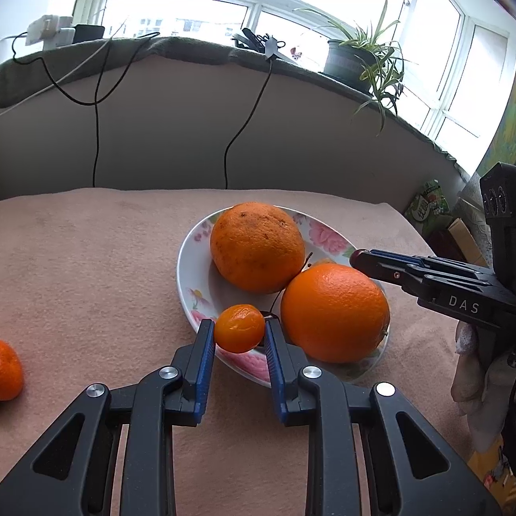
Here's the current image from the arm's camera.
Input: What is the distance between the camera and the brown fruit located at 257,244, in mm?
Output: The camera is 153 millimeters from the brown fruit located at 257,244.
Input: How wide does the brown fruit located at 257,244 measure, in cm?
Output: 6.6 centimeters
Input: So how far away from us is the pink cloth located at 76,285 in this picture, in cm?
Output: It's about 16.2 centimeters away.
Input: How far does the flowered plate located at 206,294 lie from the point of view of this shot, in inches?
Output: I'd say 6.6 inches.
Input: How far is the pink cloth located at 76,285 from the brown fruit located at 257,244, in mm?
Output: 144 millimeters or so.
